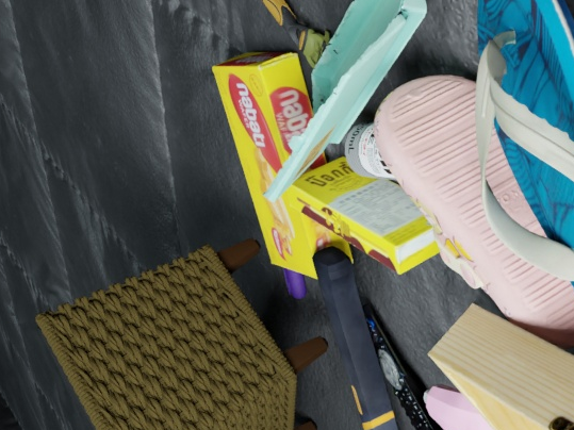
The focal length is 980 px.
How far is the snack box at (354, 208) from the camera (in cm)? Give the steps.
Edges: (309, 170), (436, 255)
True size ≈ 12.0 cm
Apparent size = √((436 − 309)² + (255 − 170)²) = 153 px
Distance = focal length × true size / apparent size = 980 × 12.0 / 153 = 76.9 cm
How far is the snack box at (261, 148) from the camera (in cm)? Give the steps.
Edges: (253, 53), (313, 278)
True size ≈ 21.0 cm
Apparent size = √((313 − 253)² + (278 − 53)²) = 233 px
Distance = focal length × true size / apparent size = 980 × 21.0 / 233 = 88.3 cm
